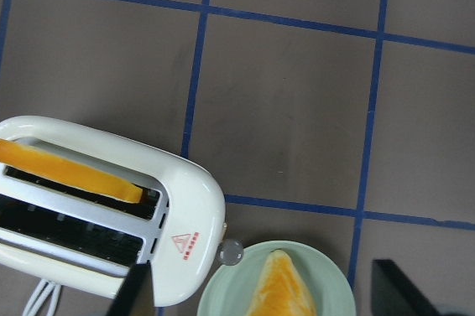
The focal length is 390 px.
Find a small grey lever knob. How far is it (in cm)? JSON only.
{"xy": [231, 251], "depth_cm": 35.3}
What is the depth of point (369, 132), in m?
0.515
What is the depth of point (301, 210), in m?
0.506
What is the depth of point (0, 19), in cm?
47.8
